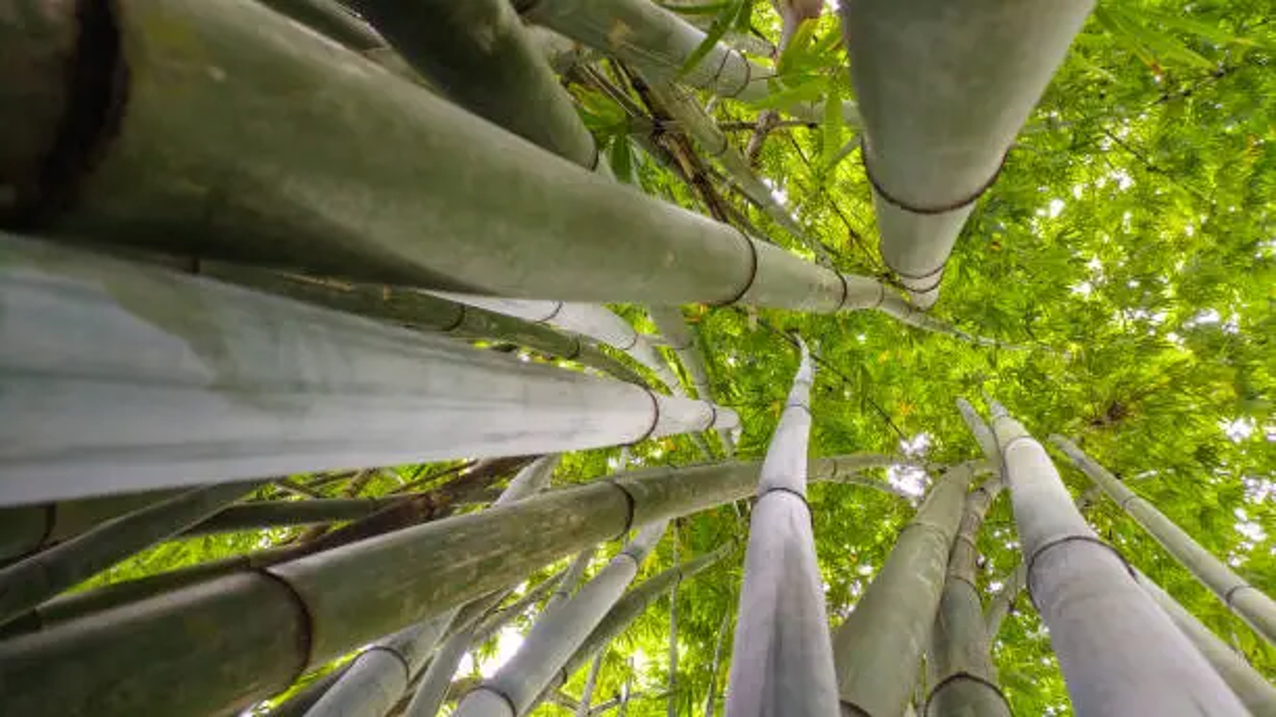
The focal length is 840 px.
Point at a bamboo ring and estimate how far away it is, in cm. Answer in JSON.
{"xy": [924, 209], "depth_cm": 77.1}
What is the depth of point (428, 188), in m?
0.502
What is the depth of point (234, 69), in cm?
43.4
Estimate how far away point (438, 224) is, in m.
0.516
